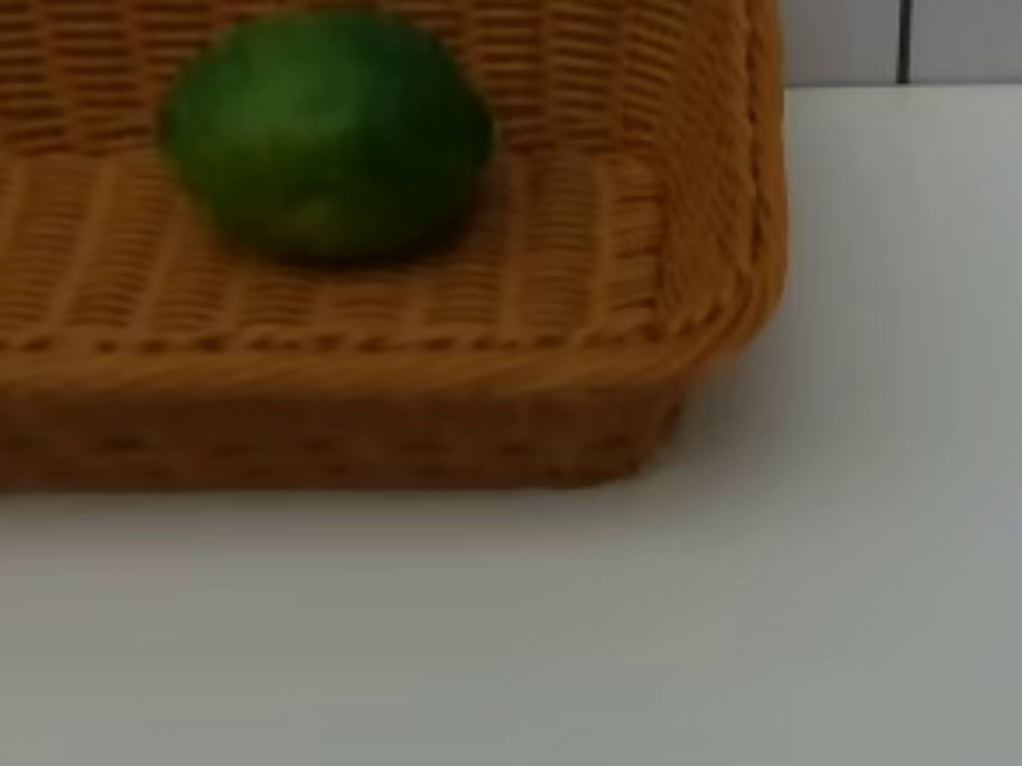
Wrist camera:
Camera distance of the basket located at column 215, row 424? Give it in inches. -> I'd estimate 20.6in.
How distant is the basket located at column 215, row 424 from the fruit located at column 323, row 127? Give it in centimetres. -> Around 10.2cm.
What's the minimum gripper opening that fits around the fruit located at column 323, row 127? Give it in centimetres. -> Around 9.2cm across.
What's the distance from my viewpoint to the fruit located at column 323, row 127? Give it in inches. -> Approximately 22.7in.
